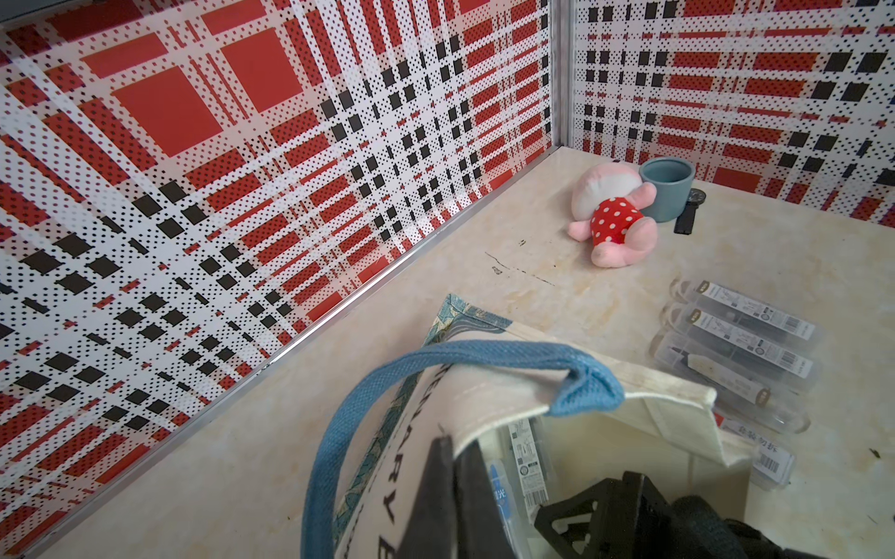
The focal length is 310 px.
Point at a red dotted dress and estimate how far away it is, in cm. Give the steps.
Location: (613, 218)
Edge pixels: (595, 210), (626, 234)
Size in pixels = sqrt((626 - 595)**2 + (234 - 210)**2) = 39 px
Actual size ~ 5.8 cm
Distance = focal length * actual size / size in pixels = 310 * 5.8 / 39 = 46.1 cm
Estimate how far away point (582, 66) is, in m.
0.677
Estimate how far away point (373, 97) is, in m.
0.500
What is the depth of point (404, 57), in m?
0.501
